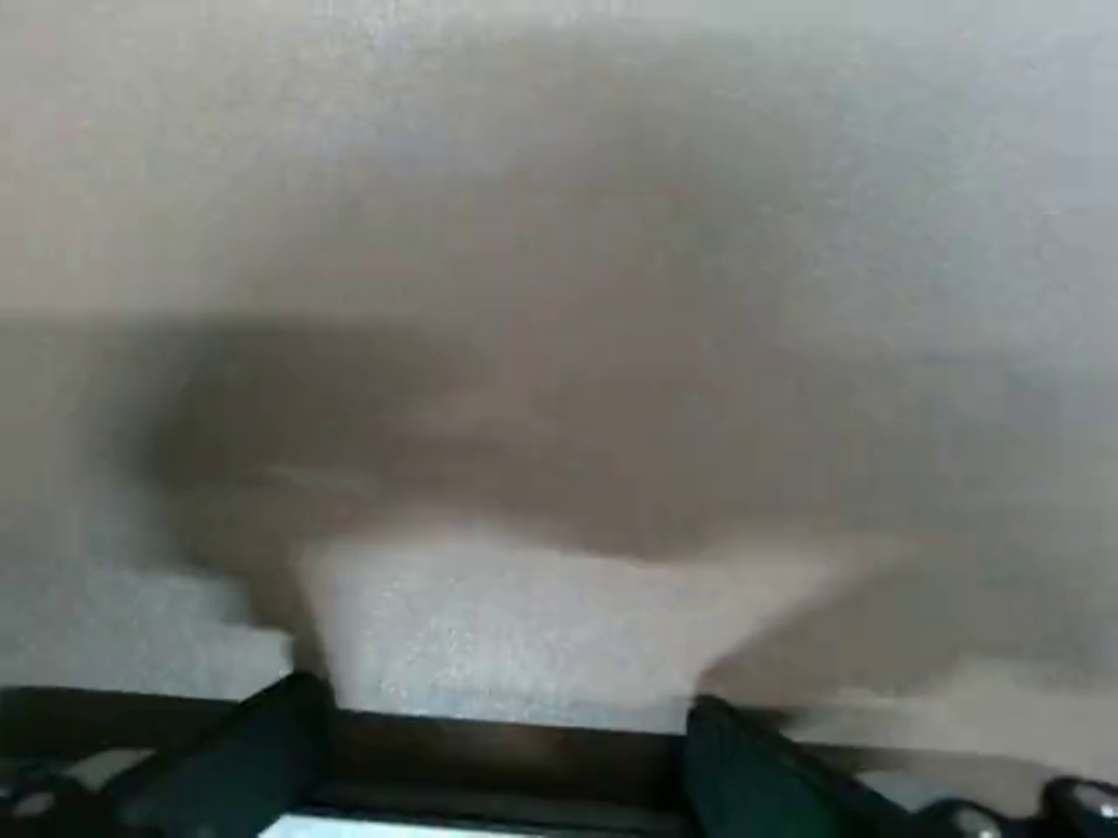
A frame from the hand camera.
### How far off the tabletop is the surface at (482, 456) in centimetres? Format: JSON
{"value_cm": 0.0}

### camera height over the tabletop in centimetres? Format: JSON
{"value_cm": 10.7}

